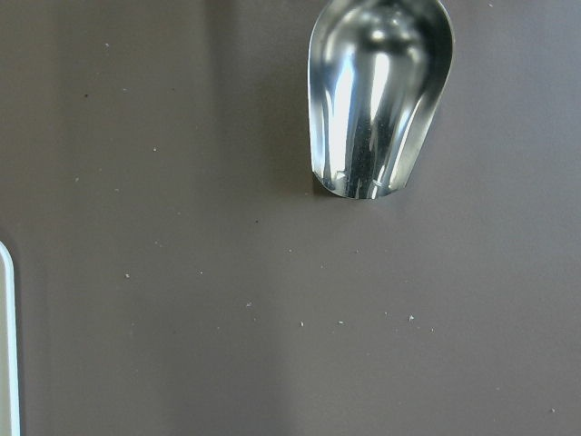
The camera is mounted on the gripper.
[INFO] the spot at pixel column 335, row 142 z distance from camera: 30.1 centimetres.
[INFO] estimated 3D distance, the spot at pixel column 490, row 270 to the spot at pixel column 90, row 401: 31.8 centimetres.
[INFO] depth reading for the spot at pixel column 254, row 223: 32.1 centimetres.
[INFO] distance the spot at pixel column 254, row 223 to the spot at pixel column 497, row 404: 22.3 centimetres.
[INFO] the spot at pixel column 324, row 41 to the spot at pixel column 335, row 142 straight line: 6.9 centimetres.
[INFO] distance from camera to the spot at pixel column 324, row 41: 28.9 centimetres.
